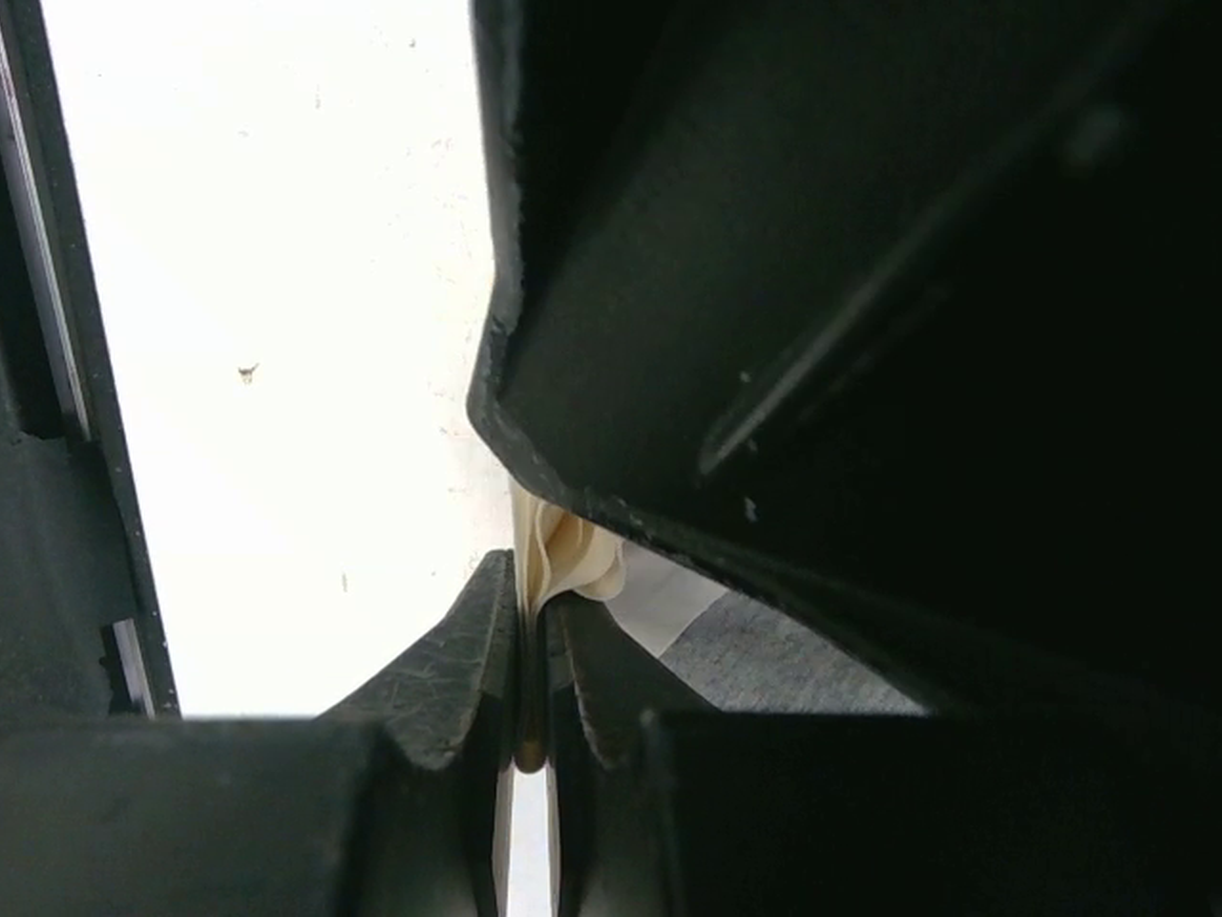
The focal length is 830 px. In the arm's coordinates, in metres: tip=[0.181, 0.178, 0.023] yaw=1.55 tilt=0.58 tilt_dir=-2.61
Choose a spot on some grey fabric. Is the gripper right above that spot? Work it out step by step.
Grey fabric: pixel (747, 658)
Spot straight below the gripper: (557, 522)
Error right in the picture ≈ 0.039 m
Error up in the picture ≈ -0.018 m
Picture right, in the arm's axes = (cos(yaw), sin(yaw)) = (cos(1.55), sin(1.55)) = (0.021, 1.000)
Picture up, in the arm's axes = (-sin(yaw), cos(yaw)) = (-1.000, 0.021)
Move = error right * picture right + error up * picture up = 0.039 * (0.021, 1.000) + (-0.018) * (-1.000, 0.021) = (0.019, 0.039) m
Target = tip + move = (0.181, 0.178) + (0.019, 0.039) = (0.200, 0.217) m
Distance to move = sqrt(0.019^2 + 0.039^2) = 0.043 m
Lined up (within 0.02 m)? 0.043 >= 0.02, so no
